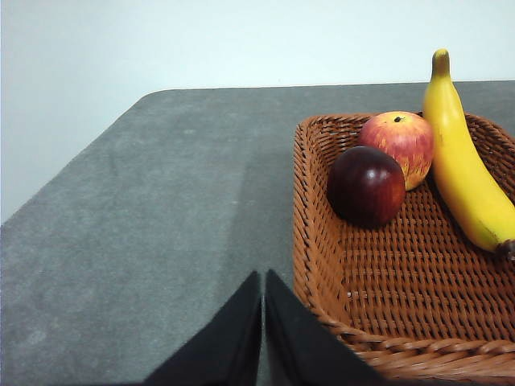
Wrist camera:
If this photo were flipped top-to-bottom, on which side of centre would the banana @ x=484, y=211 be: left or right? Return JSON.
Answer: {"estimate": "right"}
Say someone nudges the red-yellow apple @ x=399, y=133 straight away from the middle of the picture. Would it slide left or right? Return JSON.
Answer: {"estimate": "right"}
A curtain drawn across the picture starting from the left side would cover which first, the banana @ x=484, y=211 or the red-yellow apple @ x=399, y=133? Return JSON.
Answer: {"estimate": "the red-yellow apple"}
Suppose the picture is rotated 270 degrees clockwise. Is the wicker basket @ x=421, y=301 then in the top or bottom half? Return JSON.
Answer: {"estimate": "top"}
